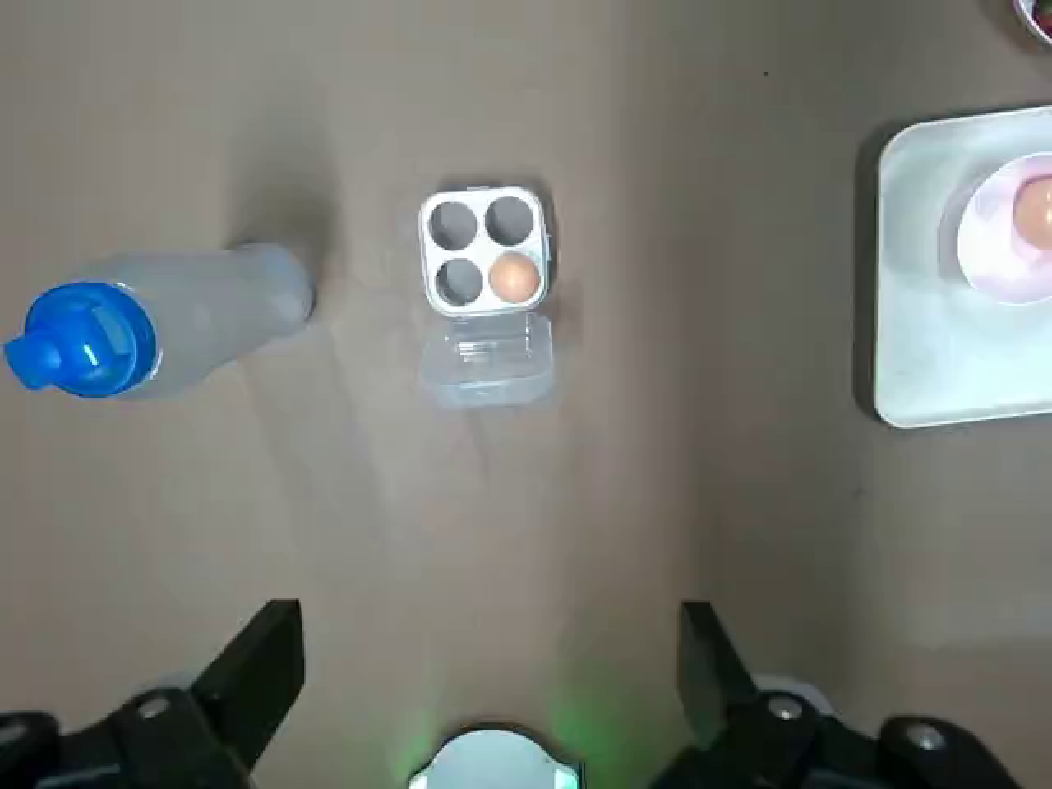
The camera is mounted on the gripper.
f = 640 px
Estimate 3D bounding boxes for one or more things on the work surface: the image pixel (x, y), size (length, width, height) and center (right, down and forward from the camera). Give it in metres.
1. white egg carton: [462, 232]; [0.107, 0.104, 0.032]; [-0.034, -0.123, 0.550] m

